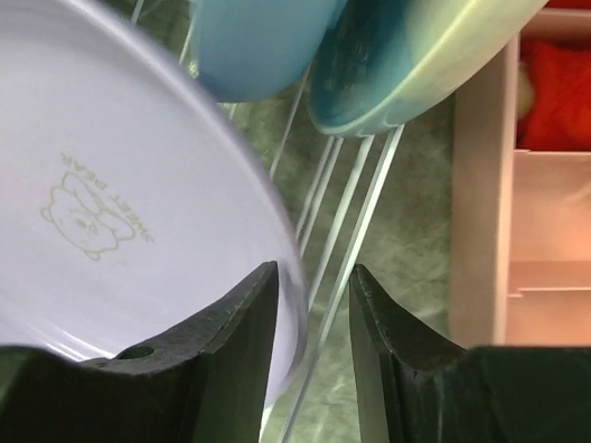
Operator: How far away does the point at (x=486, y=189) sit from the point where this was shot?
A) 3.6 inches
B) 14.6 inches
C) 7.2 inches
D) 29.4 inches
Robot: C
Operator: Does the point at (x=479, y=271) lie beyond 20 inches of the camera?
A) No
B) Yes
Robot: A
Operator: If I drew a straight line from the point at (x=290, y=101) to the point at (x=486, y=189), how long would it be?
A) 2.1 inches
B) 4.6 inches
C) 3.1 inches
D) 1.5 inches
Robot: B
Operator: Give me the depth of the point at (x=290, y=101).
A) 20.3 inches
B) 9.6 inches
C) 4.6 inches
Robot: B
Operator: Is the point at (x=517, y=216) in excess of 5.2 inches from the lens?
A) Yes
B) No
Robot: A
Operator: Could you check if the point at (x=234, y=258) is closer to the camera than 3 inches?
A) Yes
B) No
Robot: B
